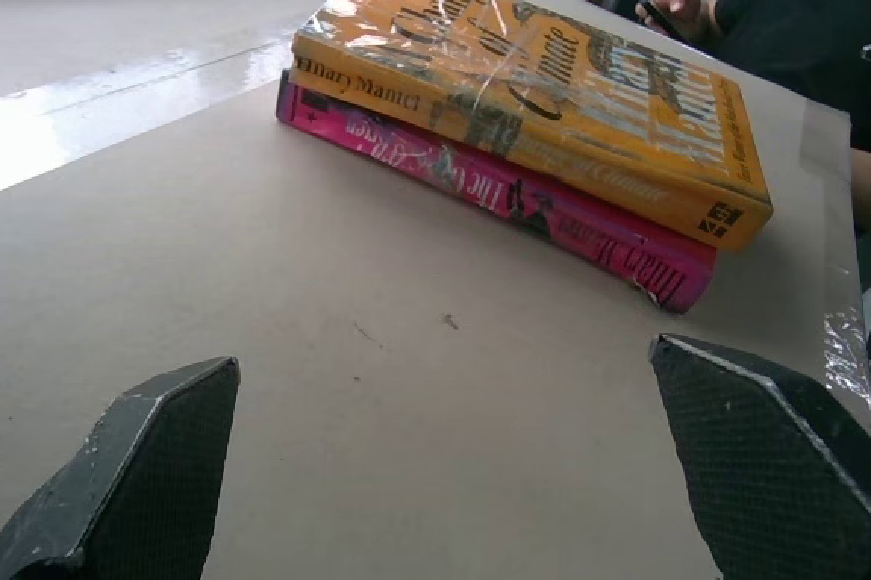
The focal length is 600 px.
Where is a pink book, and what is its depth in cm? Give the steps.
Location: (512, 200)
Endpoints: (276, 104), (706, 285)
Span in pixels = sqrt((706 - 276)^2 + (285 - 104)^2) = 467 px
Real span: about 21.2 cm
Distance = focal length * real span / span in pixels = 600 * 21.2 / 467 = 27.2 cm
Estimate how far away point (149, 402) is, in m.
0.074
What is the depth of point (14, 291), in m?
0.172
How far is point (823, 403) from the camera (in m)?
0.070
